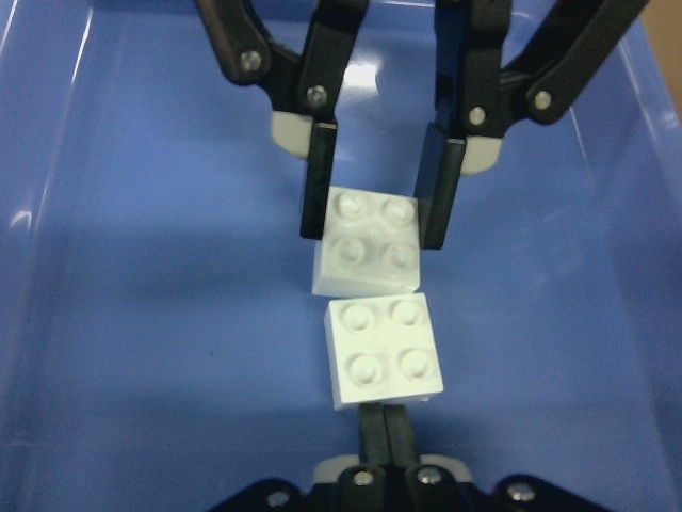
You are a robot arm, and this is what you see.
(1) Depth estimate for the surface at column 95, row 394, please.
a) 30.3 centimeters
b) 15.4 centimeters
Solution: b
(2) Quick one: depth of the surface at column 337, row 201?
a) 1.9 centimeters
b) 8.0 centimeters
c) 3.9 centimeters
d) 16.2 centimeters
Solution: d
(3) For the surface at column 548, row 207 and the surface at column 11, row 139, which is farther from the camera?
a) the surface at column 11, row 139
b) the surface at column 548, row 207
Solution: b
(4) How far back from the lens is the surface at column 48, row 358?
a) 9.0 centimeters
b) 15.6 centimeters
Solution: b
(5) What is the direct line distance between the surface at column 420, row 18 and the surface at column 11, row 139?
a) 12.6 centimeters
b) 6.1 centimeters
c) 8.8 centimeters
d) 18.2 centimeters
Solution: d
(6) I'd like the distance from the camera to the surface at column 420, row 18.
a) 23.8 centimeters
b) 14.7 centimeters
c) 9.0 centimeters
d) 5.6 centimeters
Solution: a
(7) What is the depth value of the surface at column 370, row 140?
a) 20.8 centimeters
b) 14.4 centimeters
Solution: a
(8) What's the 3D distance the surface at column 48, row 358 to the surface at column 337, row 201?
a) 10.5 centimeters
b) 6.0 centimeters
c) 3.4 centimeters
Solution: a
